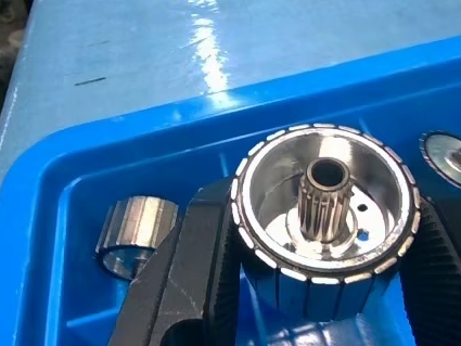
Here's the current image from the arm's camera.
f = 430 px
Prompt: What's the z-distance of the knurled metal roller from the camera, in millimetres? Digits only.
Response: 80

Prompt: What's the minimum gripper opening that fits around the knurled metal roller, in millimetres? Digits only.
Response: 34

